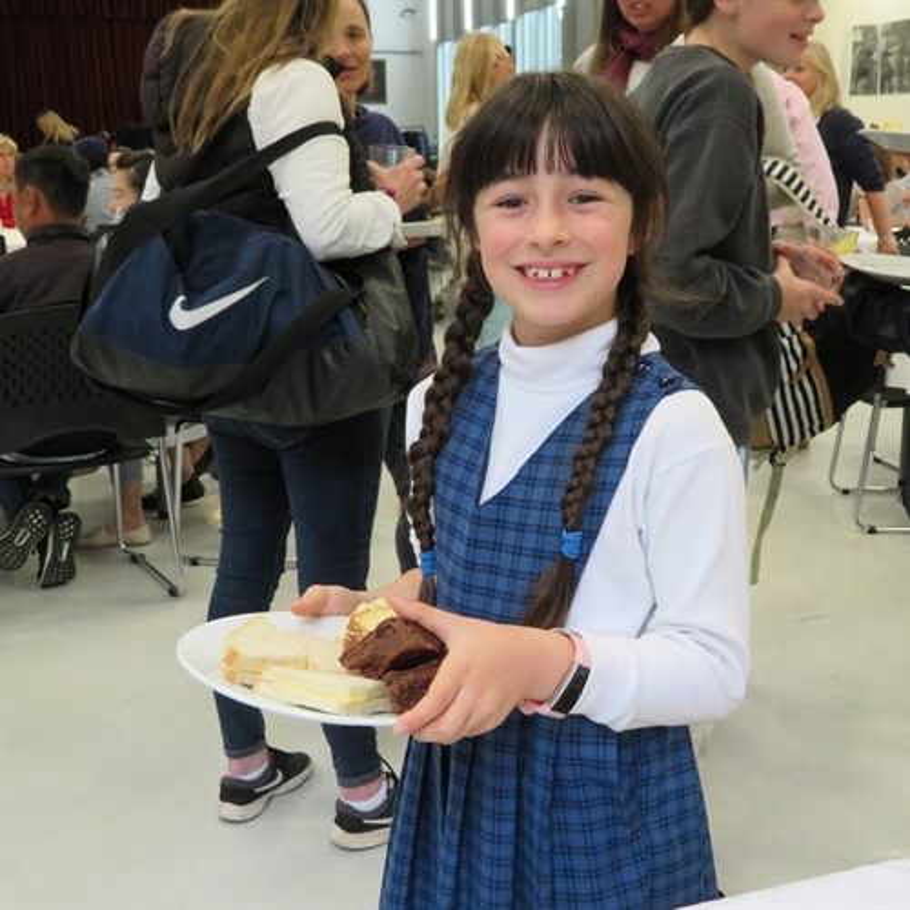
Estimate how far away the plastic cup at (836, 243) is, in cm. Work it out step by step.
Endpoints: (808, 236), (857, 243)
True size ≈ 8.6 cm
Size in the image = sqrt((857 - 808)^2 + (243 - 236)^2) = 49 px
Focal length ≈ 1180 px
Depth = focal length * true size / size in the image = 1180 * 8.6 / 49 = 207.1 cm
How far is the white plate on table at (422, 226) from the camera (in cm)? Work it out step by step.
Endpoints: (400, 230), (445, 226)
True size ≈ 8.4 cm
Size in the image = sqrt((445 - 400)^2 + (230 - 226)^2) = 45 px
Depth = focal length * true size / size in the image = 1180 * 8.4 / 45 = 220.3 cm
